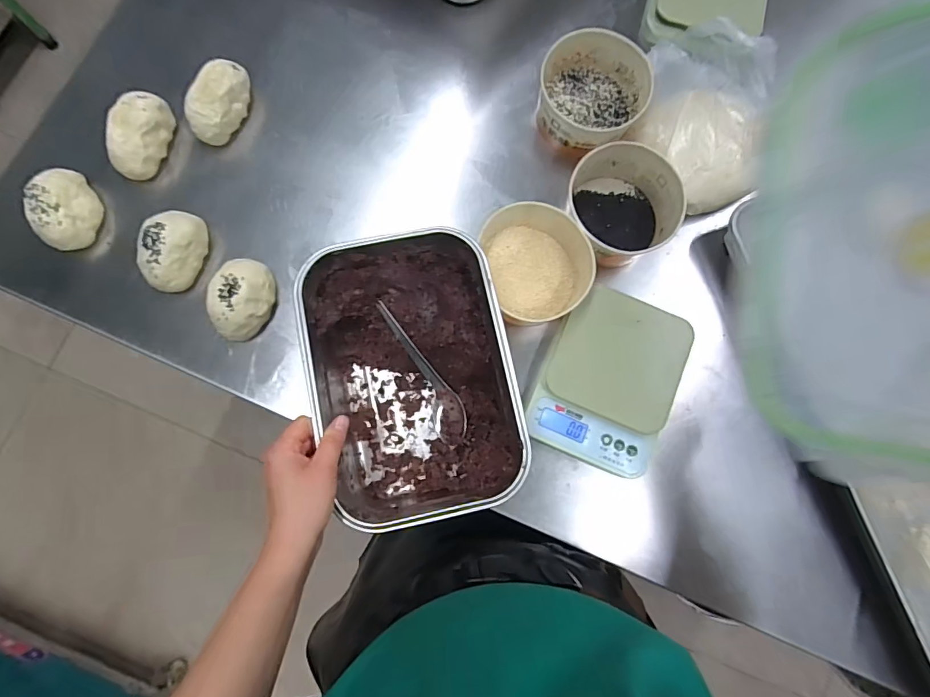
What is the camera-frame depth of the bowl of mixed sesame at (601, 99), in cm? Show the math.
Edges: (586, 27), (586, 153)
True size across the view ≈ 15.9 cm
Size in pixels = 153 - 27 = 126 px
Focal length ≈ 450 px
Distance from the camera = focal length · true size / size in pixels = 450 · 15.9 / 126 = 56.8 cm
